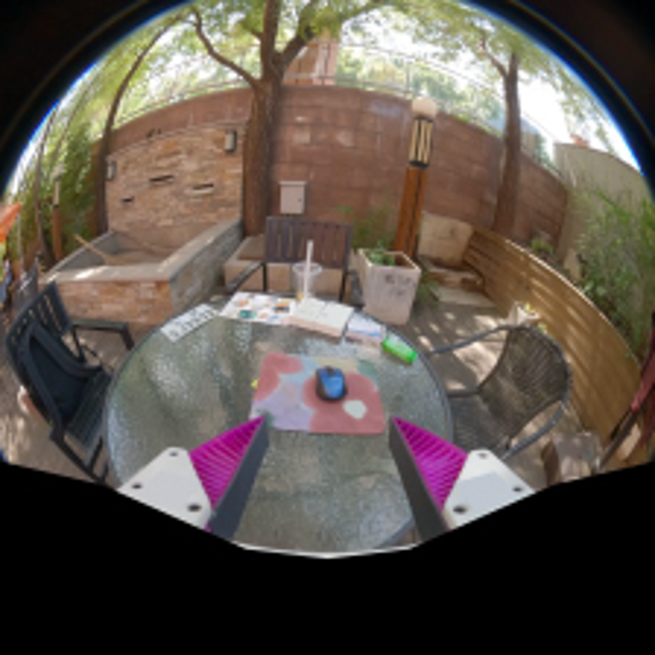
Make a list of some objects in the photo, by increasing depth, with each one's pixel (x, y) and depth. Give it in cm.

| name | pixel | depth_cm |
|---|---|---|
| colorful mouse pad | [285, 396] | 49.1 |
| blue computer mouse | [328, 381] | 49.2 |
| green box | [393, 346] | 63.4 |
| open book | [311, 314] | 69.9 |
| gray wicker chair | [530, 372] | 73.6 |
| plastic cup with straw | [305, 270] | 74.0 |
| black chair | [288, 238] | 132.4 |
| white planter | [387, 290] | 192.4 |
| wooden lamp post | [413, 223] | 213.7 |

